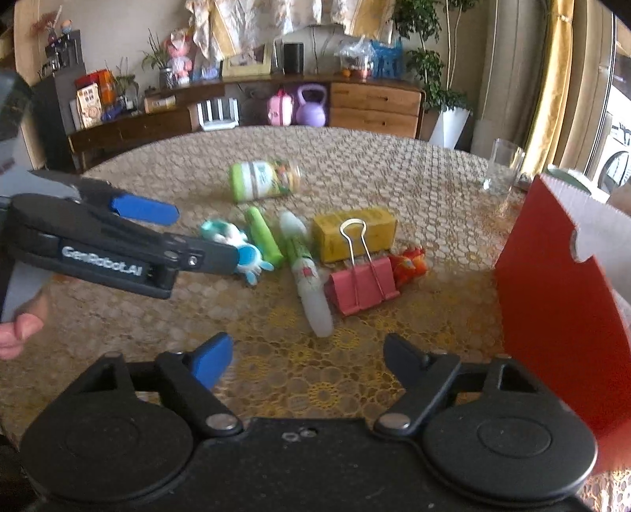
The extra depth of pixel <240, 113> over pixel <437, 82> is thirty-five centimetres.
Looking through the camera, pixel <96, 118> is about one hundred fifty-six centimetres away.
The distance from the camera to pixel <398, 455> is five centimetres.
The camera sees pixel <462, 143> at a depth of one hundred sixty centimetres.
